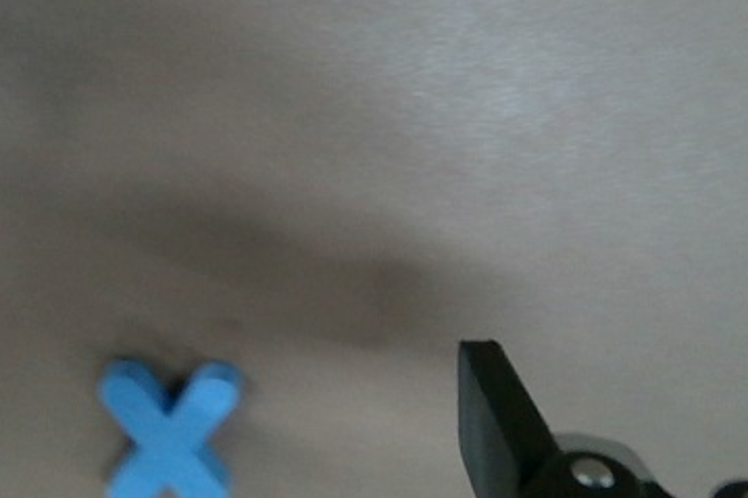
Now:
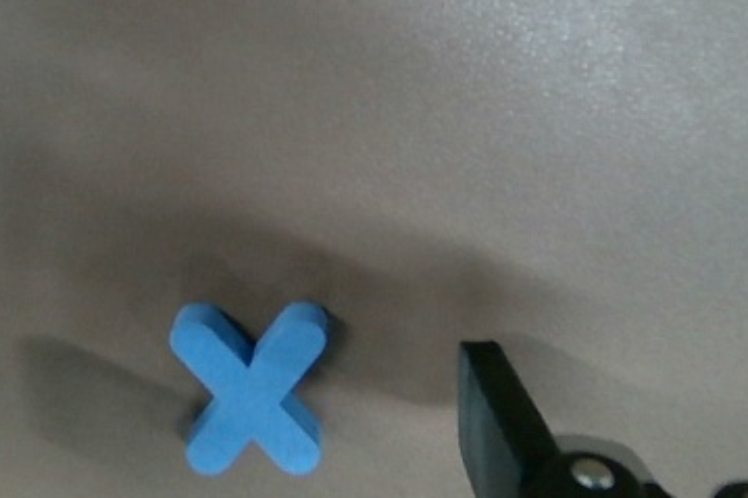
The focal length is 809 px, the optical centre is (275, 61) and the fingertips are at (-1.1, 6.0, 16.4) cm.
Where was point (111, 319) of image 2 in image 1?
[49, 368]
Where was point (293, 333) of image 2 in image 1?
[208, 389]
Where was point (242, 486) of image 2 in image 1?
out of view
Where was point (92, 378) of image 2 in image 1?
[28, 421]
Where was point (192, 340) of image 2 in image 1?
[118, 391]
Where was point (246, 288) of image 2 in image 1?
[170, 345]
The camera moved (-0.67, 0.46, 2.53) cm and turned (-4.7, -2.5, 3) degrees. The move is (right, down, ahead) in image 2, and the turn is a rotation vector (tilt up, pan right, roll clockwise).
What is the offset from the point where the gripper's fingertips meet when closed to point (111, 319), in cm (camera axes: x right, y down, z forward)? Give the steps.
Same point in image 1: (49, 368)
Lens distortion: small, but the point shifts too little to triangulate reliably
Estimated depth ≈ 15.1 cm
Right of the camera = (x - centre x) · depth / focal length = (111 - 275) · 15.1 / 809 = -3.1 cm
Down from the camera = (y - centre y) · depth / focal length = (319 - 61) · 15.1 / 809 = 4.8 cm
Offset = (right, down, depth) - fingertips = (-3.1, 4.8, 15.1) - (-1.1, 6.0, 16.4) = (-2.0, -1.2, -1.3) cm
If I closed now, would that point be between the fingertips? maybe
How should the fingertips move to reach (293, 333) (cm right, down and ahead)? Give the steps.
Same point in image 1: (208, 389)
Lens distortion: small
Corrected for the turn = (208, 389) rotated by (4.7, 2.5, -3) degrees = (260, 315)
Shift in x = 260 - 293 = -33 px
Pixels from centre = 260 - 275 = -15 px
Depth = (focal length · move right - pixels from centre · move ahead) / shift = (809 · (-0.67) - (-15) · 2.53) / (-33) = (-542.03 - (-37.95)) / (-33) = -504.08 / (-33) = 15.3 cm
Right of the camera = (x - centre x) · depth / focal length = (293 - 275) · 15.3 / 809 = 0.3 cm
Down from the camera = (y - centre y) · depth / focal length = (333 - 61) · 15.3 / 809 = 5.1 cm
Offset = (right, down, depth) - fingertips = (0.3, 5.1, 15.3) - (-1.1, 6.0, 16.4) = (1.4, -0.9, -1.1) cm
If I closed now, would that point be between the fingertips? yes
